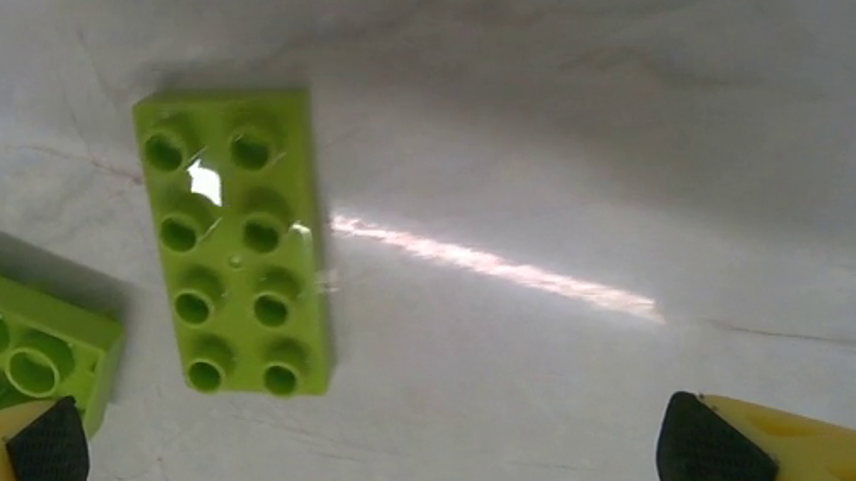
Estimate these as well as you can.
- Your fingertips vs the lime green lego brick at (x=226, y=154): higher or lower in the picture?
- The fingertips are lower in the picture.
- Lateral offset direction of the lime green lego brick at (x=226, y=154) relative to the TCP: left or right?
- Left, no doubt.
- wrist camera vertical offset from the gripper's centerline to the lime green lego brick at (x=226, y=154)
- It's 2.4 cm up.
